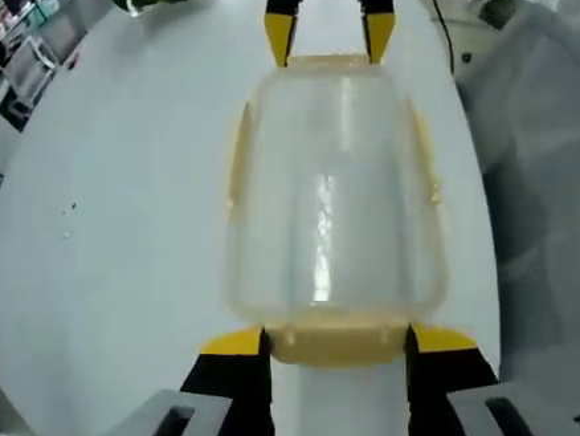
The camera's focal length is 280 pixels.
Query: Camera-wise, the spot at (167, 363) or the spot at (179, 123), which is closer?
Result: the spot at (167, 363)
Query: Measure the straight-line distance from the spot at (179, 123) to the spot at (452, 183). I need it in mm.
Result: 366 millimeters
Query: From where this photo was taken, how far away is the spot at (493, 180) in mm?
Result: 268 millimeters
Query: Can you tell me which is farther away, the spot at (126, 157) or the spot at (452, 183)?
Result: the spot at (126, 157)
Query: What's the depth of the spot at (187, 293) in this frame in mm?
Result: 282 millimeters
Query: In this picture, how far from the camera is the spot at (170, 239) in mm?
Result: 308 millimeters
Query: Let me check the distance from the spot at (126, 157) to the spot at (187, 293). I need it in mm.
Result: 240 millimeters
